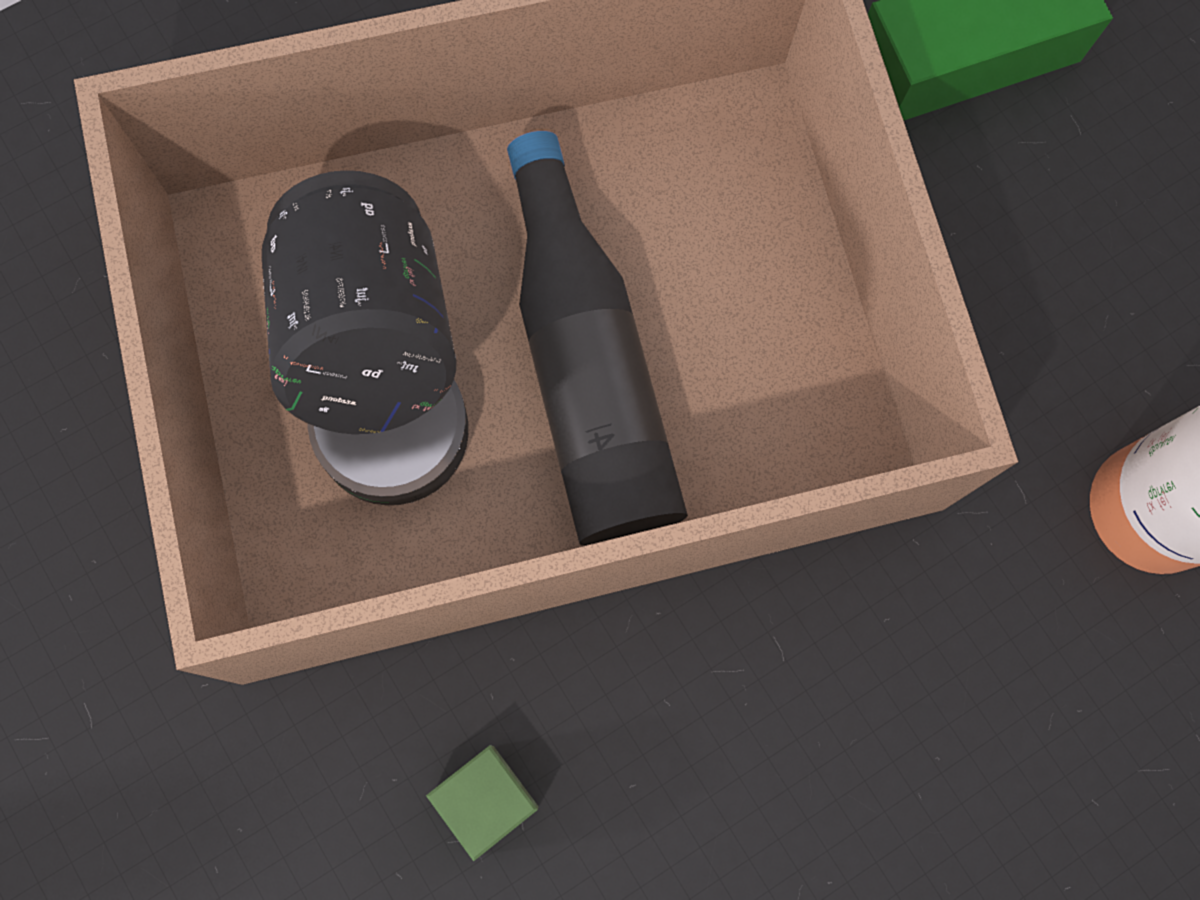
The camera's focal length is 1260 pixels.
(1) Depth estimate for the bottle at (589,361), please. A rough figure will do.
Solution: 26 inches
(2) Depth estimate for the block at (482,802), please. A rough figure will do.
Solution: 25 inches
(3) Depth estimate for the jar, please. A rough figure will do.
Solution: 23 inches
